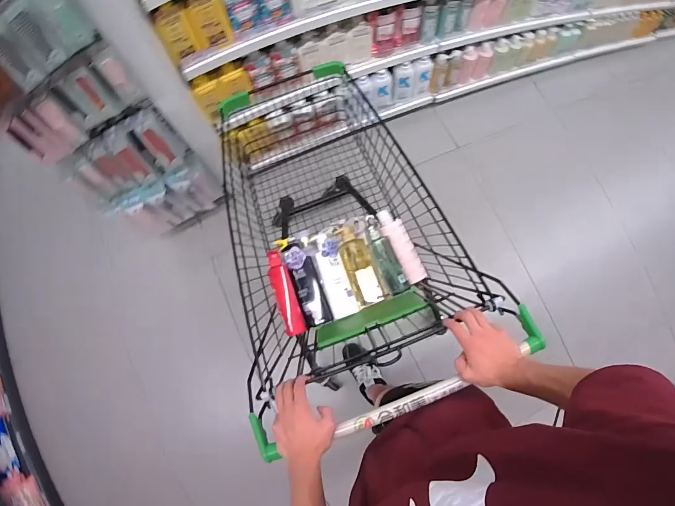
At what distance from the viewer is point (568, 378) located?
41.6 cm

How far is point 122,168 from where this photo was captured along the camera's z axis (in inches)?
43.74

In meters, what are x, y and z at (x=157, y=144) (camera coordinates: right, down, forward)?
(-0.560, -0.315, 1.072)

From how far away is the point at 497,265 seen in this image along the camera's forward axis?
172.8 cm

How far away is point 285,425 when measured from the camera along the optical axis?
57.9 centimetres

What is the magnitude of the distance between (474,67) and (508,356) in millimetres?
1399

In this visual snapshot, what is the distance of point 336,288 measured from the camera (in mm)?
997

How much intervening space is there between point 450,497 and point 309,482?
0.933 feet

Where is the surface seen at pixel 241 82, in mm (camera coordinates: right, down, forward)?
(-337, -554, 1192)

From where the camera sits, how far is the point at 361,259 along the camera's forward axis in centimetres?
101.6

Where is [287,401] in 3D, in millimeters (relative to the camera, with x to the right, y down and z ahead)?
(-88, 243, 608)

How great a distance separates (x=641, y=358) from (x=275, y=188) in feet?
6.361

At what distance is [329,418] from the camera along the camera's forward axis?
592 millimetres

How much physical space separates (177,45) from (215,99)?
0.281 metres

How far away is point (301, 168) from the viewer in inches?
48.03

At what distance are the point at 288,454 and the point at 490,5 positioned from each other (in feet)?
5.170

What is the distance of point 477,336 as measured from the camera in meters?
0.601
